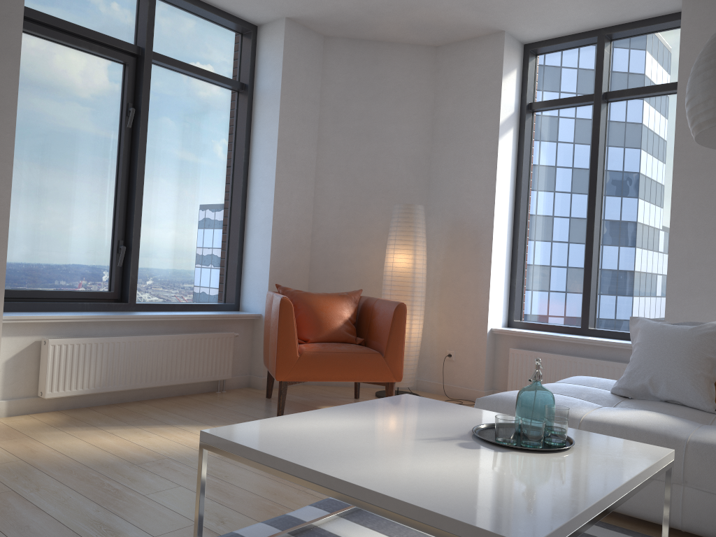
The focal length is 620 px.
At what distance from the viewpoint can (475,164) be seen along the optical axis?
5.11 meters

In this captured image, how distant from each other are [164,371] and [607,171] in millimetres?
3666

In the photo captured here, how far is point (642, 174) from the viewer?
4.70 metres

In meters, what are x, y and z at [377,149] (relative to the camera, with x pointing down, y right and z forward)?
(-1.03, 0.17, 5.37)

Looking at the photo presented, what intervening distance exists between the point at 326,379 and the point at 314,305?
59 centimetres

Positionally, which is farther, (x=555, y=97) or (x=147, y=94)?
(x=555, y=97)

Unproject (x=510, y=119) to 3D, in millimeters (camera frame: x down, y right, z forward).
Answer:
(-1232, 1255, 5116)

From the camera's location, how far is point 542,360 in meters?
4.70

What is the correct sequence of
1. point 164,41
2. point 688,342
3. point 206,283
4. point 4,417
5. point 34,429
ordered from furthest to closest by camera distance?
1. point 206,283
2. point 164,41
3. point 4,417
4. point 34,429
5. point 688,342

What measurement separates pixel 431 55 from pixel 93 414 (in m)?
3.91

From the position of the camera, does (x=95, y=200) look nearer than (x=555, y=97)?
Yes

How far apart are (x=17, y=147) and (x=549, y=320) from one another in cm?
410

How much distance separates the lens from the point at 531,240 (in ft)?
17.2

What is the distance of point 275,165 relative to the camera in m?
4.98

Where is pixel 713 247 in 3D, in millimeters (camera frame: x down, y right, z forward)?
(-136, 2270, 3959)

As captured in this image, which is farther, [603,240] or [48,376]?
[603,240]

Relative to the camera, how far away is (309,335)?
426 centimetres

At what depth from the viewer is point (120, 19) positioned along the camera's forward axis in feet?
14.5

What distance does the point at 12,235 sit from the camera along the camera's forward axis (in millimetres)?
3933

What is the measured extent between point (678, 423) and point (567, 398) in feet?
1.64

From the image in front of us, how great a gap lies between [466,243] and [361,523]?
313 centimetres

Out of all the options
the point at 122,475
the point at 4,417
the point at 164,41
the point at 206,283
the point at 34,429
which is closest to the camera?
the point at 122,475

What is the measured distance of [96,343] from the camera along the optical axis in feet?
12.9
